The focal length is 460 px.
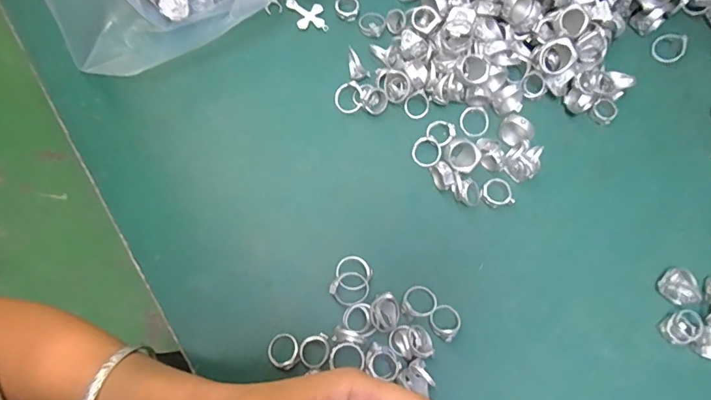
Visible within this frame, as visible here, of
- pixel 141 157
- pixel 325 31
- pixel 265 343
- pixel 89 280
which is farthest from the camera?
pixel 89 280

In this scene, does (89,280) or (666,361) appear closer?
(666,361)

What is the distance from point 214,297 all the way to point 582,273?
280 mm

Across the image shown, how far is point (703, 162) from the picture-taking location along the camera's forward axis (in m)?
0.389

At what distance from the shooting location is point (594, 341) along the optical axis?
344 millimetres

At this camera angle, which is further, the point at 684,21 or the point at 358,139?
the point at 684,21

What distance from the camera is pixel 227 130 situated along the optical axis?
0.376m

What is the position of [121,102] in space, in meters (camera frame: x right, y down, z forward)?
(-0.192, -0.080, 0.371)

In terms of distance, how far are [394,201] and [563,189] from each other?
13.8 centimetres

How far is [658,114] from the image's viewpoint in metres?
0.395

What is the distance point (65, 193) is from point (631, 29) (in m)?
1.132

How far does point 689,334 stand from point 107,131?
46.6cm

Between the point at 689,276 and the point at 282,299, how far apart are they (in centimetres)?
30.0

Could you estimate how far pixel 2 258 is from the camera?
39.40 inches

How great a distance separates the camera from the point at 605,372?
338 mm

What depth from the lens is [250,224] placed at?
1.164 ft

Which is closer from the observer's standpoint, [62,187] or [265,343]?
[265,343]

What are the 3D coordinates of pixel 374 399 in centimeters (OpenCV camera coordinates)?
(0.9, 10.1, 23.3)

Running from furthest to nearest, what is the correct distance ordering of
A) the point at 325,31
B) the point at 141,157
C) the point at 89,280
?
the point at 89,280
the point at 325,31
the point at 141,157

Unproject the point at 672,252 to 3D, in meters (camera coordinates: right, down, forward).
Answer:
(0.247, 0.041, 0.365)

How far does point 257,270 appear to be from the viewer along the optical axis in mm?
345

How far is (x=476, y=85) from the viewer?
37.2 cm

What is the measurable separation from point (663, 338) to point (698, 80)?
22.9cm
